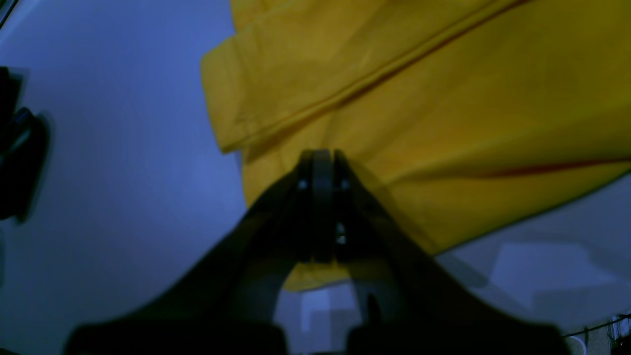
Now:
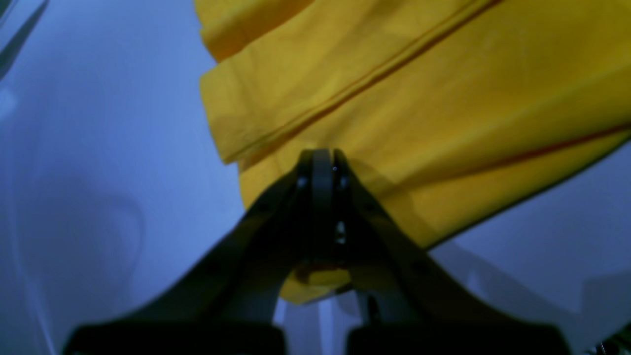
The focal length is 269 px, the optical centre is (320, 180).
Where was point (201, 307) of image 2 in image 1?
on the gripper
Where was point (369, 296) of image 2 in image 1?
on the gripper
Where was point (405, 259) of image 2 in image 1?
on the gripper
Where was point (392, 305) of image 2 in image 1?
on the gripper
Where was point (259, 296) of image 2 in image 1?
on the gripper
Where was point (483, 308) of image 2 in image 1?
on the gripper
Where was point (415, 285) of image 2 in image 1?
on the gripper
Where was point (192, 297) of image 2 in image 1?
on the gripper
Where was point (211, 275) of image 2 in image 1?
on the gripper
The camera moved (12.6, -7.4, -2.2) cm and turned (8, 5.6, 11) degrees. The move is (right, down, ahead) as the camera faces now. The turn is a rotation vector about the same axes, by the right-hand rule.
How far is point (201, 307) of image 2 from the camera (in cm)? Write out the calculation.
Match in image 1: it moves with the camera, so can't triangulate
Estimated depth: about 5.1 cm
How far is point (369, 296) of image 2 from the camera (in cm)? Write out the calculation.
Match in image 1: it moves with the camera, so can't triangulate
Estimated depth: about 8.2 cm
